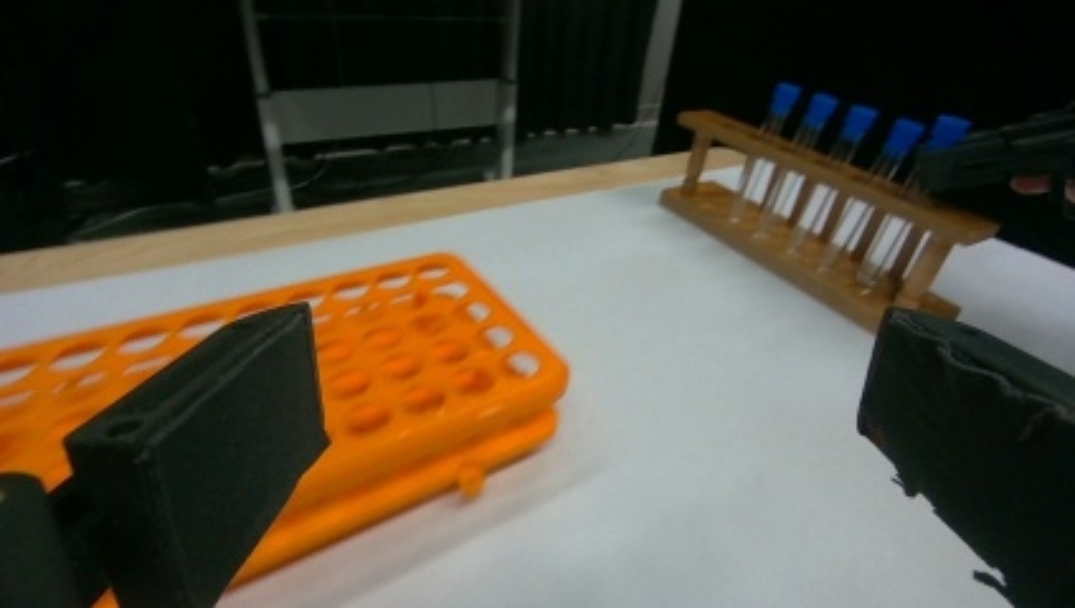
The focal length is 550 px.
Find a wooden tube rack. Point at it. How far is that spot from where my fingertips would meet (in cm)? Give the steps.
Where the fingertips would meet: pixel (584, 341), depth ~ 11.4 cm
Wooden tube rack: pixel (939, 226), depth ~ 32.3 cm
Forward = object depth - fingertip depth = 32.3 - 11.4 = 20.9 cm
Right of the fingertips ~ 22.8 cm
Down from the fingertips ~ -5.4 cm
Distance = sqrt(forward**2 + right**2 + down**2) = sqrt(20.9**2 + 22.8**2 + (-5.4)**2) = 31.4 cm
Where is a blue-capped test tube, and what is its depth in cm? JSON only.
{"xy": [784, 95], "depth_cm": 40.6}
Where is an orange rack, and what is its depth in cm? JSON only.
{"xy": [442, 376], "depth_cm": 23.2}
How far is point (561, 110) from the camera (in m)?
2.503
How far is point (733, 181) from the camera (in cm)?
58.4
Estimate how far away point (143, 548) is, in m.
0.056
